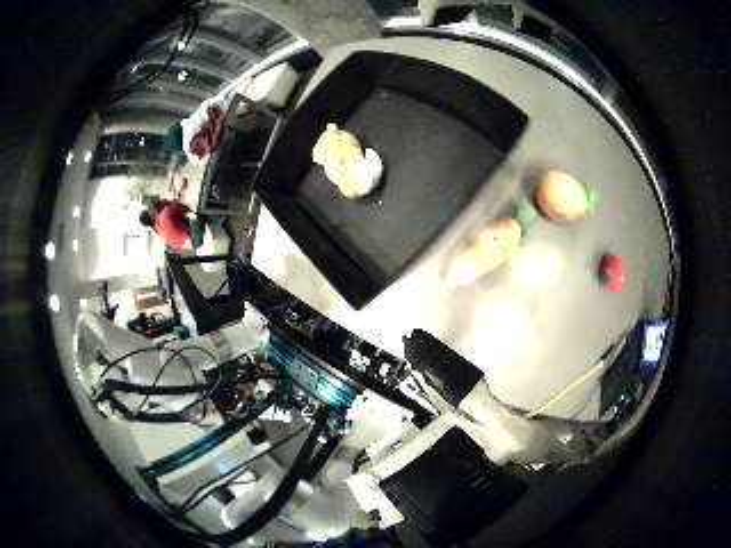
**Estimate the camera's range to the spot at pixel (426,129). Report lengths in millimetres. Roughly is fine. Don't use digits.**
Two hundred eighty-five millimetres

**What's the distance to the spot at pixel (318,135) from the camera position? Report lengths in millimetres. Roughly is fine. Don't use digits.**
Three hundred forty-three millimetres

**Which is at less depth: the spot at pixel (343,307) or the spot at pixel (362,199)?**
The spot at pixel (362,199)

**how far away is the spot at pixel (270,170) from the camera in this shot
Report lengths in millimetres. Roughly is fine. Don't use digits.**
Three hundred thirty-four millimetres

**Quick one: the spot at pixel (291,154) nearer the lens than the spot at pixel (229,343)? Yes or no?**
Yes

**What is the distance between the spot at pixel (229,343) and the spot at pixel (318,135), measured point to point? Report lengths in millimetres. Roughly is fine. Don't use digits.**
Six hundred eight millimetres

